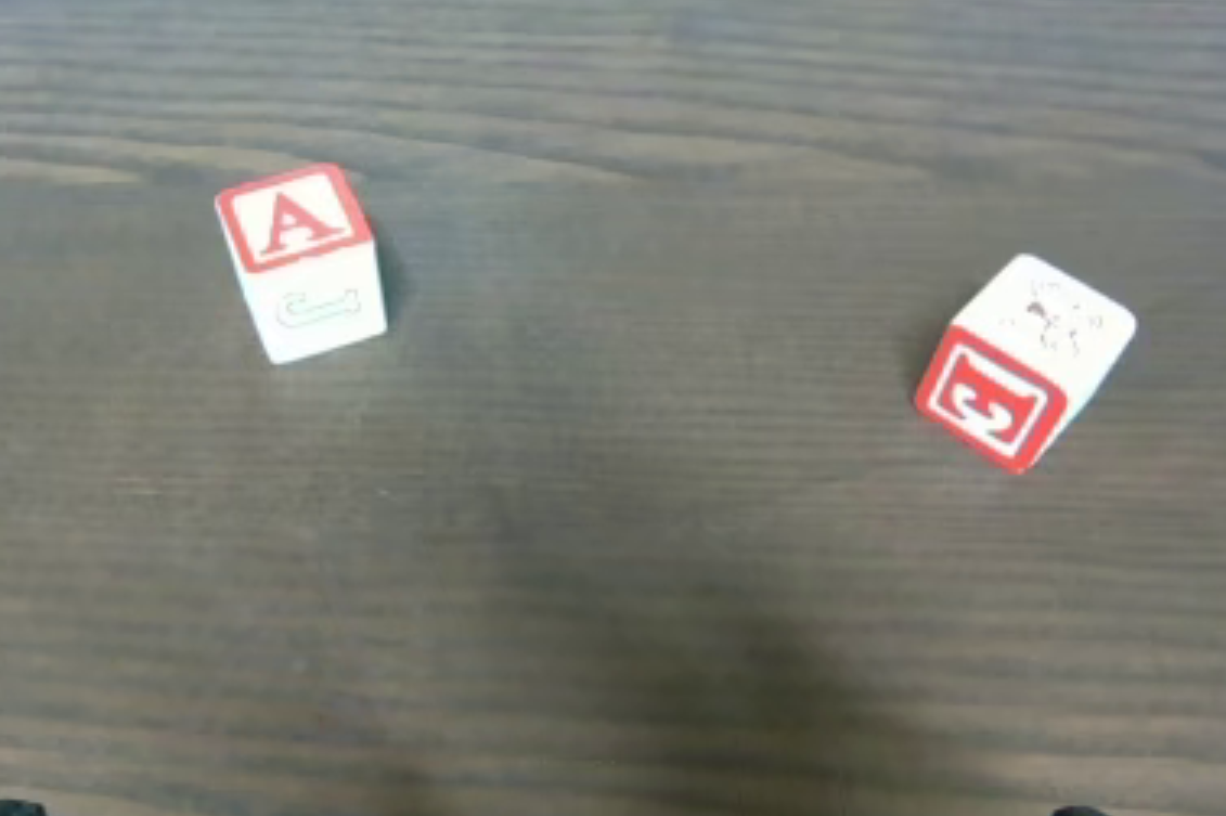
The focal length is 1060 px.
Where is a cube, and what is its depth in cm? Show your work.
Pixel: (1035, 339)
Endpoints: (964, 441), (1076, 282)
Size in the image = √((1076 - 964)² + (441 - 282)²) = 194 px
True size ≈ 4.1 cm
Distance = focal length × true size / size in the image = 1060 × 4.1 / 194 = 22.4 cm
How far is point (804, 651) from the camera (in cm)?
21.4
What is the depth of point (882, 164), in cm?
29.7
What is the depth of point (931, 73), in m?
0.322
